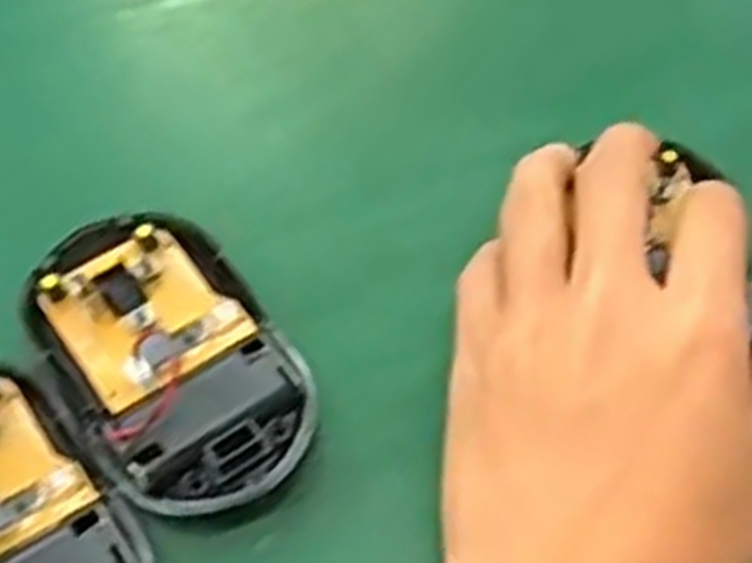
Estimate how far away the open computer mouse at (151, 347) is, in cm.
32.5
